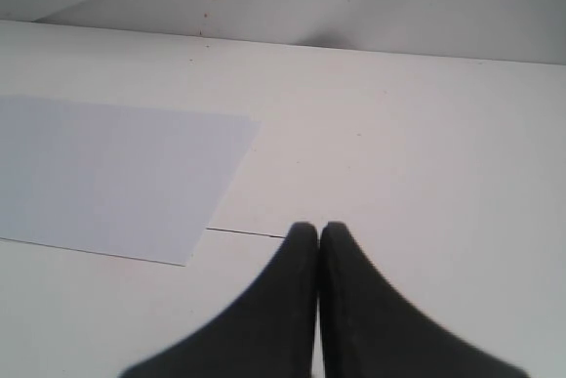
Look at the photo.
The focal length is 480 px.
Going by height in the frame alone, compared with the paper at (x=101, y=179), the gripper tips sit lower.
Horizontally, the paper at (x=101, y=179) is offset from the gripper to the left.
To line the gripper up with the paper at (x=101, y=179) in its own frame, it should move 18.3 centimetres to the left and 10.2 centimetres down.
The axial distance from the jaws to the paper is 29.0 centimetres.
